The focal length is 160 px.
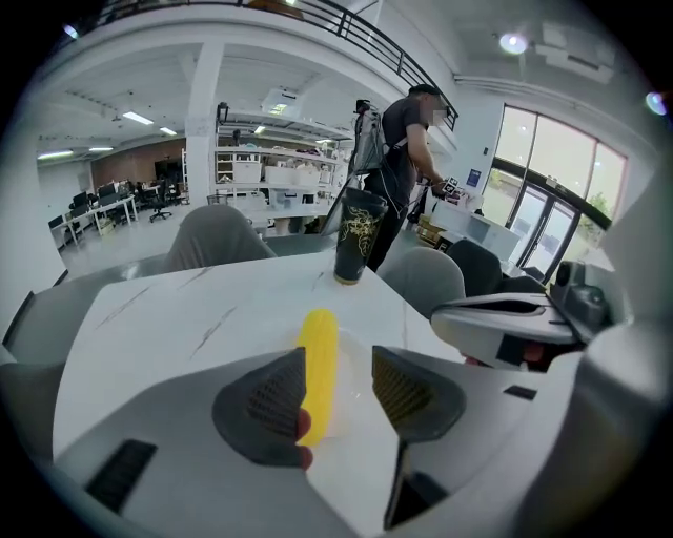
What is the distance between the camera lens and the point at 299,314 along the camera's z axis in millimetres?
262

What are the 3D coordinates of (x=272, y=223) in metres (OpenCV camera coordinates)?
(-1.099, -0.814, 2.594)

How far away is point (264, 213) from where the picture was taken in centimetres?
200.1

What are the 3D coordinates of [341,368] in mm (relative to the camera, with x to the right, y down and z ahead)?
(7, 139, 201)

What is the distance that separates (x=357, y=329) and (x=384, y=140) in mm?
907

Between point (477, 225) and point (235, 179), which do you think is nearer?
point (477, 225)

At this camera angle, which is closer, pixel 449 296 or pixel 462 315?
pixel 462 315

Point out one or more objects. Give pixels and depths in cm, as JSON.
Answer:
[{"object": "plate", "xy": [358, 345], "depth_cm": 23.4}, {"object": "person", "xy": [406, 147], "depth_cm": 66.3}, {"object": "corn cob", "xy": [319, 356], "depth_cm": 15.3}]

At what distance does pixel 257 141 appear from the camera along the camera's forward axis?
4414 mm

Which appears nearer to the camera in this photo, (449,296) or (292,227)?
(449,296)

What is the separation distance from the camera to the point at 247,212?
197.5 centimetres

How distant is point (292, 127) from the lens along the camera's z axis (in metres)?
1.767

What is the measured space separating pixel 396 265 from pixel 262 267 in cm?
49.4

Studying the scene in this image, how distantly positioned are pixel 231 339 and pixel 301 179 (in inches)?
84.14

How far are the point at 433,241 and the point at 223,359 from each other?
12.544ft

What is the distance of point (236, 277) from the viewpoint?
0.993ft

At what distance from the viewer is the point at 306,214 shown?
2241mm

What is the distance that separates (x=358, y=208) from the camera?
25.2 centimetres
